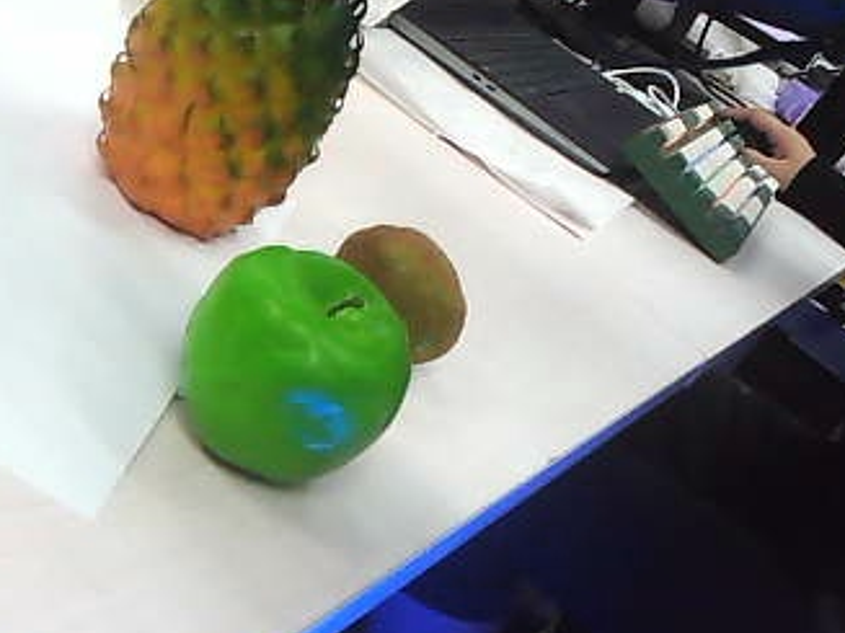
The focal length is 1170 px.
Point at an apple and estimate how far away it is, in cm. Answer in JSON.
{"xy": [298, 347], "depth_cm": 38.1}
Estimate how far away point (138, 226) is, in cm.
52.2
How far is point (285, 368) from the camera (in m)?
0.380
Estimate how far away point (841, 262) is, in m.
1.244
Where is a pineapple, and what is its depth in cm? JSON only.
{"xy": [236, 63], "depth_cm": 49.7}
